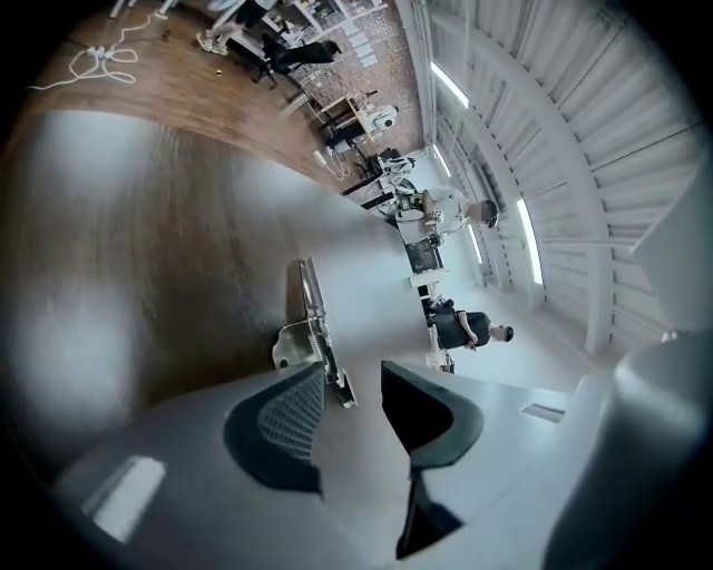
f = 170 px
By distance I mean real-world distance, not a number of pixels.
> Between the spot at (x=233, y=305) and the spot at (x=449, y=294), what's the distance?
5.341 m
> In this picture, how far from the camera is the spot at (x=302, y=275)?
0.173 m
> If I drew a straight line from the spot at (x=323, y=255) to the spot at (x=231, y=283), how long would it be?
0.133 m
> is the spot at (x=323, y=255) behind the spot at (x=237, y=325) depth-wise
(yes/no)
Yes
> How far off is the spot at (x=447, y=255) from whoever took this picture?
4.660 m
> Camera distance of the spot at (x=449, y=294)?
4.608 m
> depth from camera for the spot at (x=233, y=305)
0.103 m
